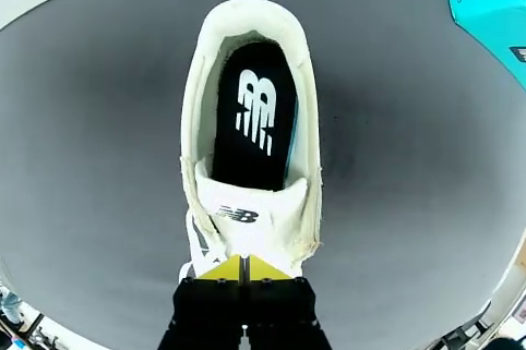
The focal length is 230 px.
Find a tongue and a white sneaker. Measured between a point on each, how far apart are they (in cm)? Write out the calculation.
Tongue: pixel (247, 219), depth ≈ 11.3 cm
White sneaker: pixel (249, 118), depth ≈ 16.1 cm
Difference across the image ≈ 6.2 cm
Depth difference = 16.1 - 11.3 = 4.8 cm
Total distance = sqrt(difference across the image^2 + depth difference^2) = sqrt(6.2^2 + 4.8^2) = 7.8 cm
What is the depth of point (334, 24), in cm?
17.1
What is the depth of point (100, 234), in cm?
23.9
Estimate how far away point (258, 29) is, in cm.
8.8
